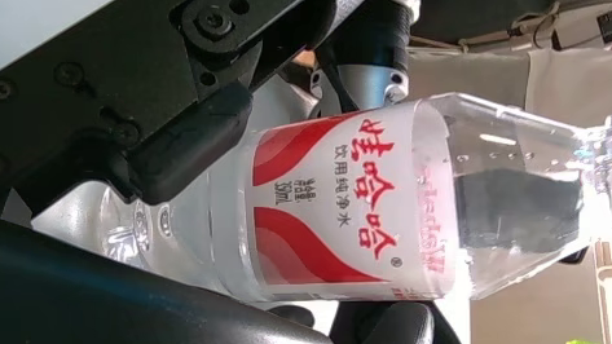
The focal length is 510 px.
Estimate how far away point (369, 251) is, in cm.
12.3
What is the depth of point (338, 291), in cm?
13.4
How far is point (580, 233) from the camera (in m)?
0.120
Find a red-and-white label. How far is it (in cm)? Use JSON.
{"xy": [351, 219], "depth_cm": 12.4}
